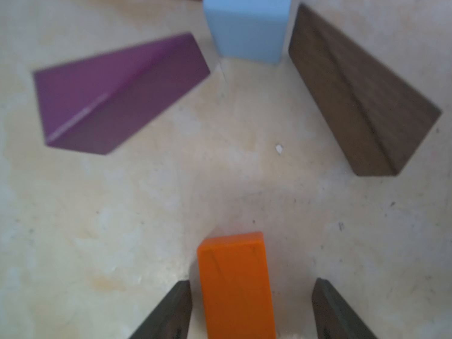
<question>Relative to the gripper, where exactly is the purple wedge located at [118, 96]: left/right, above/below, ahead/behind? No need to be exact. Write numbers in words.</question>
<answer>left: five centimetres; up: eight centimetres; forward: two centimetres</answer>
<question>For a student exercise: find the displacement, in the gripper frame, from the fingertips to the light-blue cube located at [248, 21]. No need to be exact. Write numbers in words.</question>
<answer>left: zero centimetres; up: ten centimetres; forward: two centimetres</answer>
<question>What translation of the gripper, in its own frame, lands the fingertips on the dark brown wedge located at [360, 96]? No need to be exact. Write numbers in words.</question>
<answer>right: four centimetres; up: eight centimetres; forward: one centimetre</answer>
